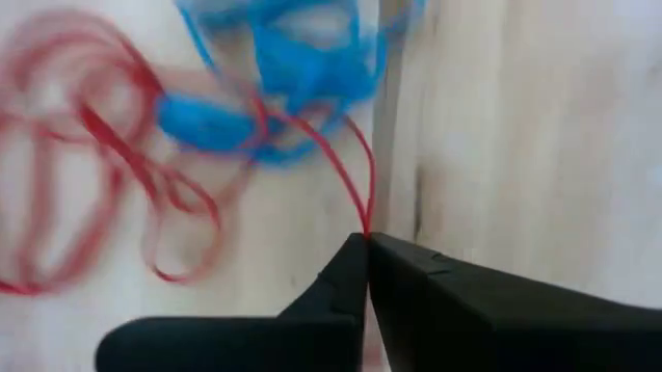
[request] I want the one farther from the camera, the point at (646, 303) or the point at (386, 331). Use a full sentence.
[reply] Of the point at (646, 303) and the point at (386, 331), the one sitting further away is the point at (646, 303).
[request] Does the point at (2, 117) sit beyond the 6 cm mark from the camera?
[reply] Yes.
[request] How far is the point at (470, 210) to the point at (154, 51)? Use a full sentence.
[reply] Going straight from the point at (470, 210) to the point at (154, 51) covers 12.8 cm.
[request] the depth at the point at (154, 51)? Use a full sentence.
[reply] In camera coordinates, the point at (154, 51) has a depth of 11.9 cm.
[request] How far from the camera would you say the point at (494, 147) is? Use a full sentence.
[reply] The point at (494, 147) lies at roughly 12.3 cm from the camera.
